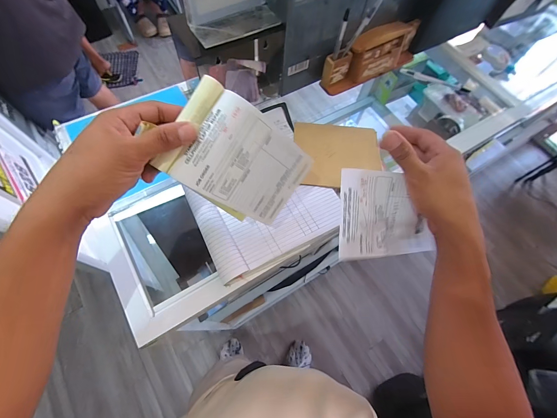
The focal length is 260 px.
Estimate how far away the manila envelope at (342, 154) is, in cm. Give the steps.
Opposite edges: (294, 141), (377, 141)
True size ~ 15.0 cm
Size in the image = 377 - 294 = 83 px
Distance = focal length * true size / size in the image = 260 * 15.0 / 83 = 47.0 cm
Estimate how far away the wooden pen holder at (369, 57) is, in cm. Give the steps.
Opposite edges: (322, 75), (415, 34)
True size ~ 20.3 cm
Size in the image = sqrt((415 - 322)**2 + (75 - 34)**2) = 102 px
Distance = focal length * true size / size in the image = 260 * 20.3 / 102 = 51.7 cm
